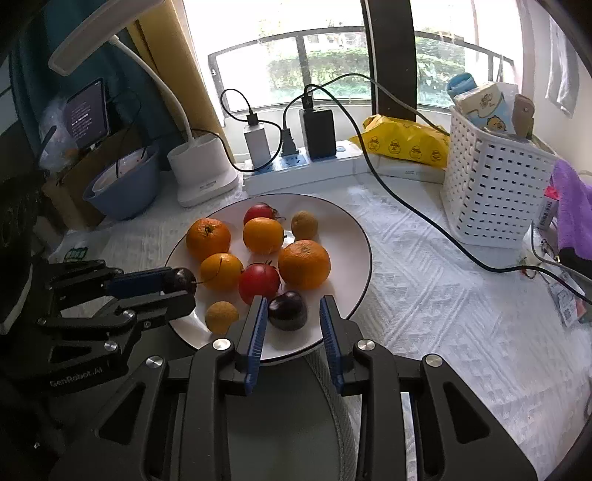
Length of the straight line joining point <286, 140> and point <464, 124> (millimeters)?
234 mm
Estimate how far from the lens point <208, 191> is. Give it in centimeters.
31.3 cm
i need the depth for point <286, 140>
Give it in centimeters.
30.2 cm
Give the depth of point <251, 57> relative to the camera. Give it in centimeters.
132.1 cm
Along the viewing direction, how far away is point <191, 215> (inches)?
11.6 in
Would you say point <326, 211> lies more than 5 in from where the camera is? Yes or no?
Yes
